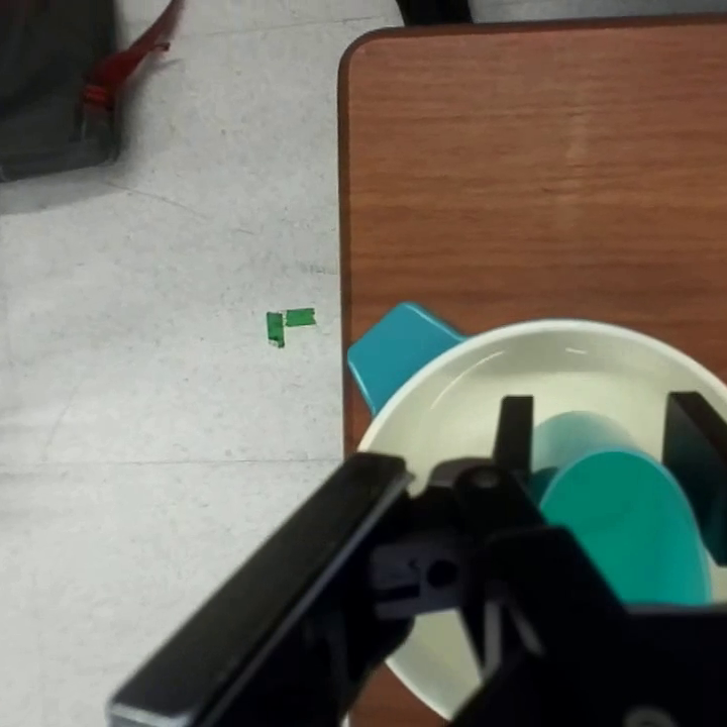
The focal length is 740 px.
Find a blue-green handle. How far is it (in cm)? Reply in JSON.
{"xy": [411, 336], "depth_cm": 21.4}
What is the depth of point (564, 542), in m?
0.100
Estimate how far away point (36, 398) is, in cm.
112.1
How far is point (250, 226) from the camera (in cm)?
105.6
